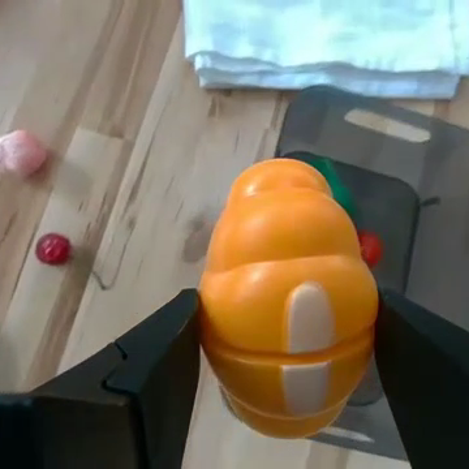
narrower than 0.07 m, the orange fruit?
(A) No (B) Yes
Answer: (B)
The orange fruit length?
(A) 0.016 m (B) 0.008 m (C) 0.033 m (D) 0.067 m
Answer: (D)
